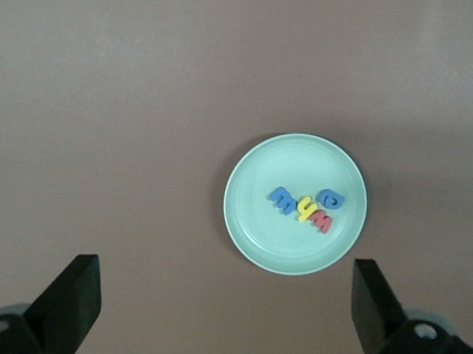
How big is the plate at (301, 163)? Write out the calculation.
Physical span ~ 19.9 cm
Opposite edges: (224, 204), (366, 204)
Apparent span = 366 - 224 = 142 px
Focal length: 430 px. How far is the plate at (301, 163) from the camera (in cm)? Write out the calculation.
Distance = focal length * physical span / apparent span = 430 * 19.9 / 142 = 60.3 cm
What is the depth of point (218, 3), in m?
0.59
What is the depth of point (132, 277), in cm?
61.0
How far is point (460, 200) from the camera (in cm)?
63.7
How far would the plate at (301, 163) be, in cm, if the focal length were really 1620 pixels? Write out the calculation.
Distance = focal length * physical span / apparent span = 1620 * 19.9 / 142 = 227.0 cm
